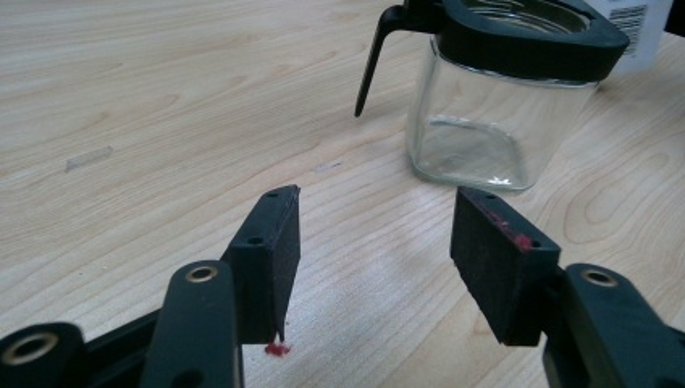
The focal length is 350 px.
What's the camera depth reading for point (73, 338) in cm? Tell me briefly.
Answer:
It's about 5.1 centimeters away.
What's the distance from my viewpoint to point (493, 141) in cm? Tell me briefly.
Answer:
Close to 16.7 centimeters.
So how far is the jar near (485, 122) from point (493, 141) in cm? Tell me briefly.
Answer:
1.1 centimeters
Point (218, 285) or the jar near (485, 122), farther from camera? Tell me briefly.
Answer:
The jar near (485, 122) is further away.
